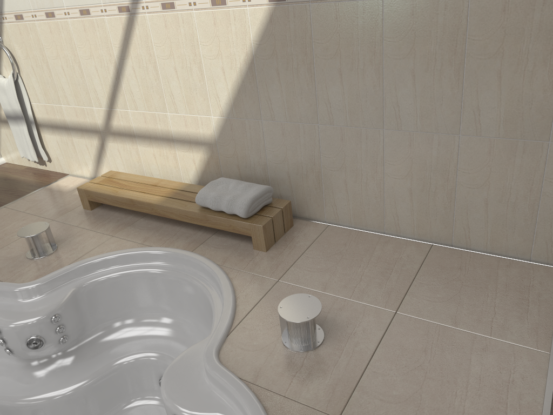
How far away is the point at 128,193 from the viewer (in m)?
2.61

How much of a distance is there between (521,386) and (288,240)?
1145 mm

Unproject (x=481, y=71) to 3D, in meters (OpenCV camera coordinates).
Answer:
(0.73, -0.48, 1.70)

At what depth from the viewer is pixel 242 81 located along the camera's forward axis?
2250mm

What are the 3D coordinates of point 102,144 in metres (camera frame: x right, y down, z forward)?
(-1.10, -0.40, 3.02)

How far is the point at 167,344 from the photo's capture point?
229 centimetres

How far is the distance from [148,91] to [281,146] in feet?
2.79

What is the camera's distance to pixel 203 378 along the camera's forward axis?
162 centimetres

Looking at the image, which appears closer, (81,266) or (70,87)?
(81,266)

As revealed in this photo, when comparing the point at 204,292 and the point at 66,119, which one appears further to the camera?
the point at 66,119

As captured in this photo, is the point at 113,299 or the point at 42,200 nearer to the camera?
the point at 113,299

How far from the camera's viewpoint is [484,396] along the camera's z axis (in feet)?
4.52

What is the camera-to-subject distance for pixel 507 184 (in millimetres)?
1831

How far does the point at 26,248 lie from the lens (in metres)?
2.47

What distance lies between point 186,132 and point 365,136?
1.03m

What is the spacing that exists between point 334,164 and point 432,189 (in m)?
0.45

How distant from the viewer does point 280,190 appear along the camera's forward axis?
7.97 ft

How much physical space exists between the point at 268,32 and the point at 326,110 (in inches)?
16.5

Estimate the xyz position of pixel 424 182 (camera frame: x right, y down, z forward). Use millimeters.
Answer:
(620, -105, 2004)

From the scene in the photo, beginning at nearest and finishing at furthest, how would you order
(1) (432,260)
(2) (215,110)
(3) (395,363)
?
(3) (395,363), (1) (432,260), (2) (215,110)

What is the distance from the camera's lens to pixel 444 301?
1760mm

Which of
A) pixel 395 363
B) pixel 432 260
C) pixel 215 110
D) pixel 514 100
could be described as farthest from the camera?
pixel 215 110

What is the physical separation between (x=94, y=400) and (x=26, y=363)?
0.36 meters
